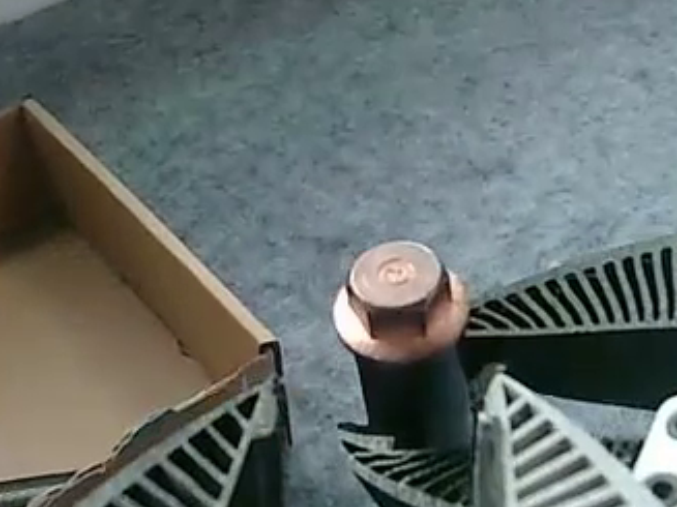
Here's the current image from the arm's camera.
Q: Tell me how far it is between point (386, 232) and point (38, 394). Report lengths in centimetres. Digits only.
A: 13.4
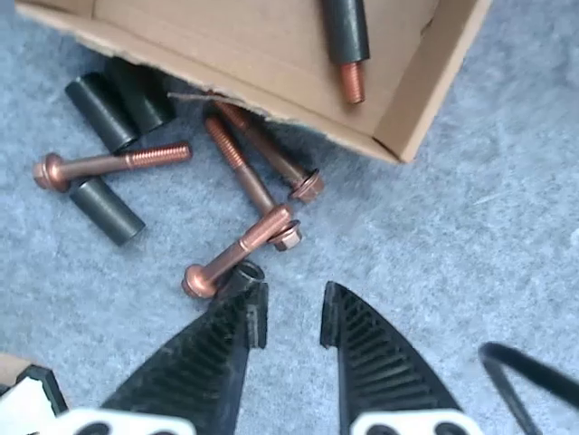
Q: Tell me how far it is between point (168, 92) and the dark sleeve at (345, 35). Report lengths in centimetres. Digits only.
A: 8.7
